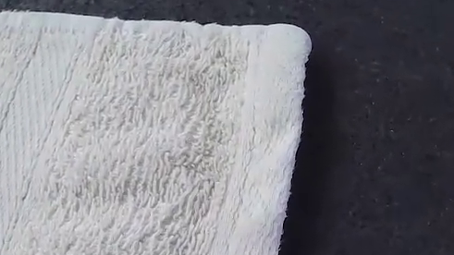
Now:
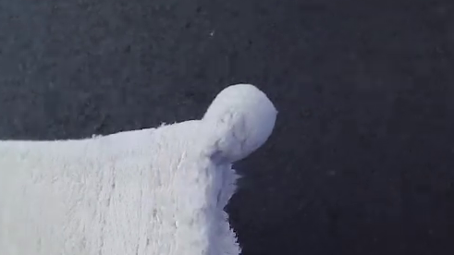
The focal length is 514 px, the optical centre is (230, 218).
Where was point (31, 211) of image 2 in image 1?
out of view
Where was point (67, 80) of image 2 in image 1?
out of view
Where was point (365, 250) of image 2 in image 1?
out of view
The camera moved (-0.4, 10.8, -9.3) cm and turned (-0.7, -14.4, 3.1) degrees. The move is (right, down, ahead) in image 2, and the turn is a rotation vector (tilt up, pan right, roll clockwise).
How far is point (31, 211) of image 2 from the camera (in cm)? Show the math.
In image 1: out of view, so can't triangulate
Depth by eye ≈ 20.8 cm
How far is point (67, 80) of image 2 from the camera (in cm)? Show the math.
In image 1: out of view, so can't triangulate
Depth by eye ≈ 23.8 cm
